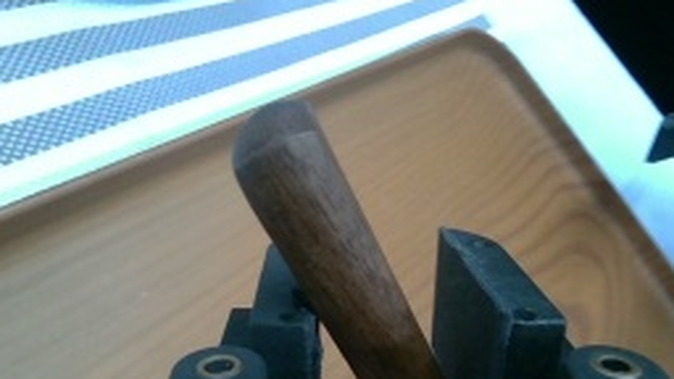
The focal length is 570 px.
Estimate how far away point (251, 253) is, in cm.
17.5
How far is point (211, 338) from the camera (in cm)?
15.6
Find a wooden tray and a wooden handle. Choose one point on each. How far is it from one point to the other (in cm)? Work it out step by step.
Wooden tray: pixel (9, 332), depth ≈ 12.8 cm
Wooden handle: pixel (346, 303), depth ≈ 7.8 cm
Offset in the image plane ≈ 7.4 cm
Depth offset = 12.8 − 7.8 = 5.0 cm
Straight-line distance = √(offset in the image plane² + depth offset²) = √(7.4² + 5.0²) = 8.9 cm
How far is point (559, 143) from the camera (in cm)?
32.5
